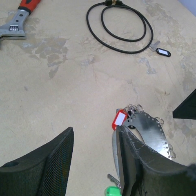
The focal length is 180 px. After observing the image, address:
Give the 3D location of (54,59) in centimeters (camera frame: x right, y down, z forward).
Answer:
(-9.7, -8.6, 39.5)

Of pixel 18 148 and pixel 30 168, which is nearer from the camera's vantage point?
pixel 30 168

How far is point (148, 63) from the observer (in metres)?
0.459

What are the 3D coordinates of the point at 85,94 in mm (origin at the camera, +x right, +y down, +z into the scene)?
(-27, -6, 375)

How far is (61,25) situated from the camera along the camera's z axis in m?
0.443

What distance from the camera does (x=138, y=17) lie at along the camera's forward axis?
0.534 metres

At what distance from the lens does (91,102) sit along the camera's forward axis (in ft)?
1.216

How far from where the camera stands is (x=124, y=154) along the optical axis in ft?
0.336

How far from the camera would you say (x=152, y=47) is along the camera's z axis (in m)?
0.490

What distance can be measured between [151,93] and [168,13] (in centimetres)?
34.1

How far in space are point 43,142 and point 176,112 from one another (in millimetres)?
240

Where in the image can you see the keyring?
[147, 127]

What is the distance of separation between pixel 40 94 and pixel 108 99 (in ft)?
0.464

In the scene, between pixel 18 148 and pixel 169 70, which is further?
pixel 169 70

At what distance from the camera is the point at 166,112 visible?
15.89 inches

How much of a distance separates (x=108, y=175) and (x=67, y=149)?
0.767ft

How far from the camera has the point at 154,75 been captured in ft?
1.464

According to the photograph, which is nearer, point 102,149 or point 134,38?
point 102,149
